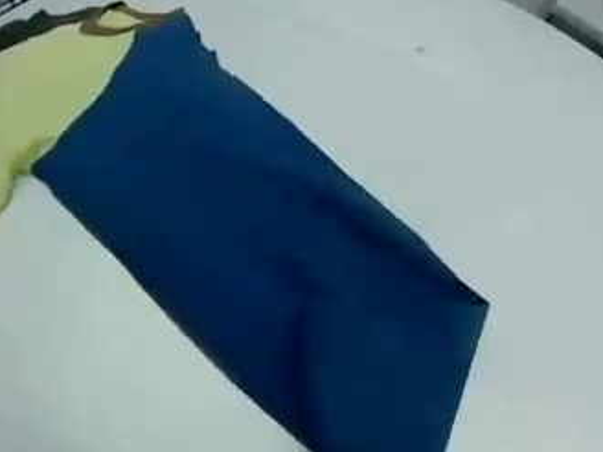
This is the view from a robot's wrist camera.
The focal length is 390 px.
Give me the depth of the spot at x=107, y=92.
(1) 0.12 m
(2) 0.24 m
(2)
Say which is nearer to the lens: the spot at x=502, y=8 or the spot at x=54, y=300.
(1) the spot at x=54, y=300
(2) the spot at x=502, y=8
(1)
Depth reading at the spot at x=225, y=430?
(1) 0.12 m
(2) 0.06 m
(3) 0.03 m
(1)
